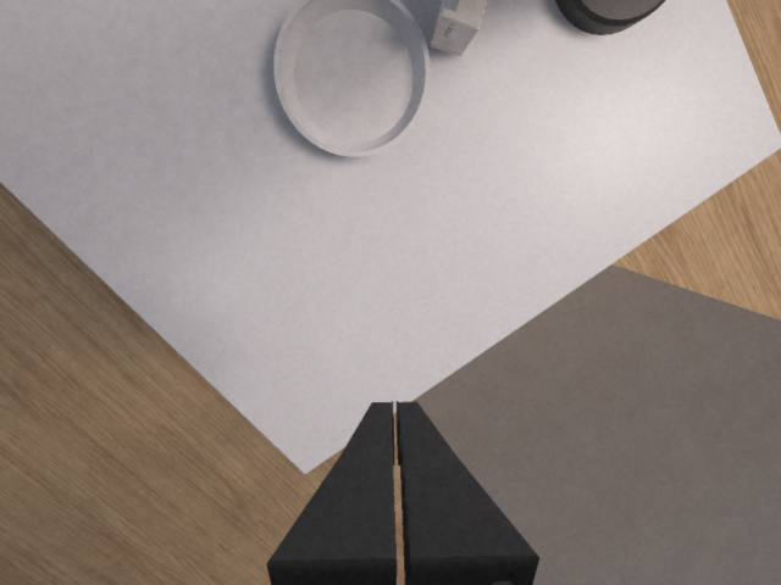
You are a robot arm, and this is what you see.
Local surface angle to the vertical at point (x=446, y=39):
0 degrees
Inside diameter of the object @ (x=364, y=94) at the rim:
10.6cm
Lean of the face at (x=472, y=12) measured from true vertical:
90 degrees
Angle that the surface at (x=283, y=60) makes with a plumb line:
32 degrees
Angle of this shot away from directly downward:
16 degrees
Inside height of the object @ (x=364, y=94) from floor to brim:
1.3cm
